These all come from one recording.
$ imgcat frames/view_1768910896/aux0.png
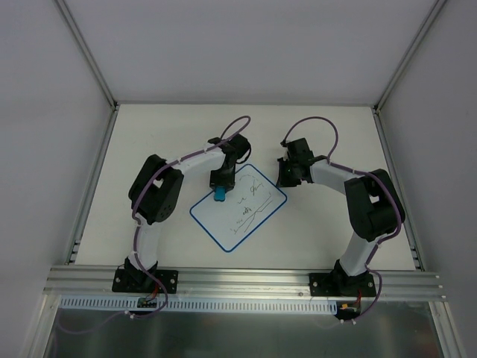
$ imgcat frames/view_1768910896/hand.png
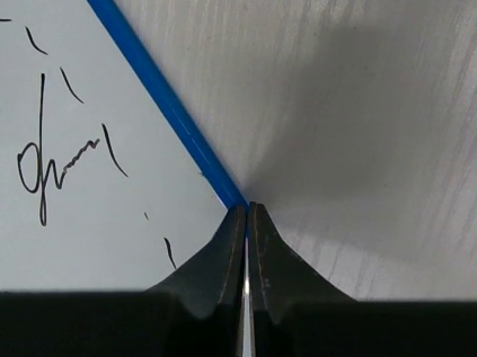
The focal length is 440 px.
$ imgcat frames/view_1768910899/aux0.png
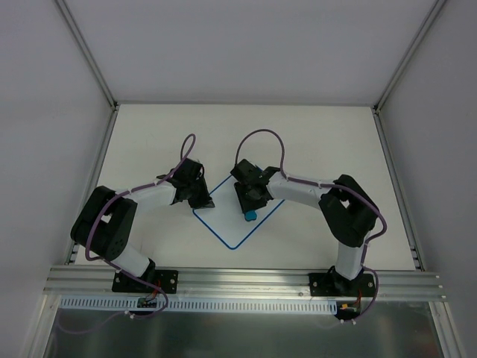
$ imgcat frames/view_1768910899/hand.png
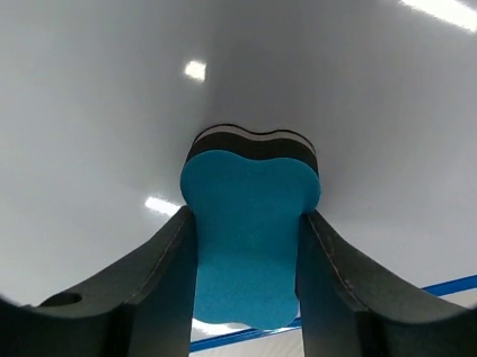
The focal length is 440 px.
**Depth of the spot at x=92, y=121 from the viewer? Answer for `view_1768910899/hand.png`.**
About 143 mm from the camera.

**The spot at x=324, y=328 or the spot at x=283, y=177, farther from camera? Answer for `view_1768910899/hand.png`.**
Farther: the spot at x=283, y=177

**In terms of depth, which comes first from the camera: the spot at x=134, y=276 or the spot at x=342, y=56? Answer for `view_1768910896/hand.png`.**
The spot at x=342, y=56 is closer.

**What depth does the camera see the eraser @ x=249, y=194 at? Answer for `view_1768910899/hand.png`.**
Its depth is about 135 mm.

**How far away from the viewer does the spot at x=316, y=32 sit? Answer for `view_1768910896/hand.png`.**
Roughly 122 mm from the viewpoint.

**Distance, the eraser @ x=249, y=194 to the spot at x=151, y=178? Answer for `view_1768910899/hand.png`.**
About 37 mm apart.

